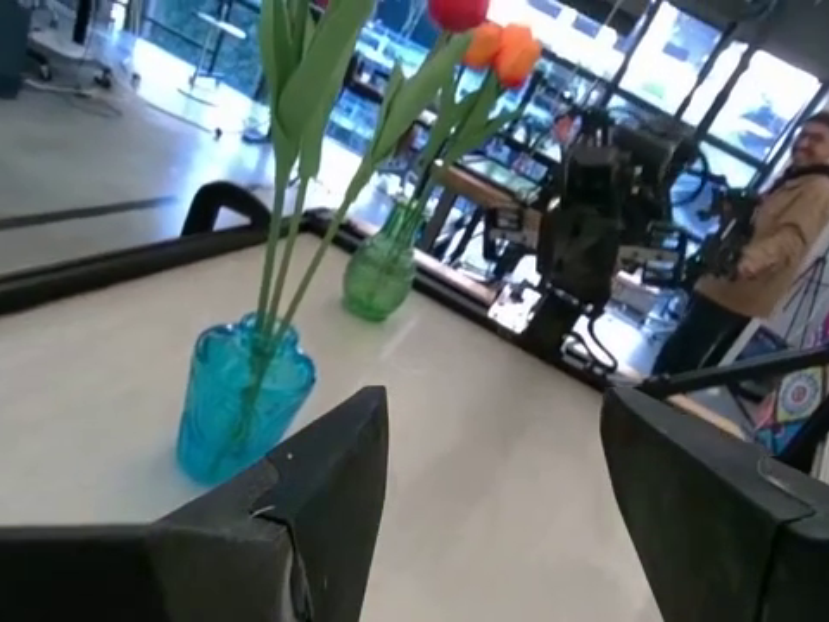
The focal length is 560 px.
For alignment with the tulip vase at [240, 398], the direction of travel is left.
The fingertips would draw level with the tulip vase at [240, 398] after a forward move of 6.8 in.
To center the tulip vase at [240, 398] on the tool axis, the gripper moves 4.8 in left and 3.5 in down.
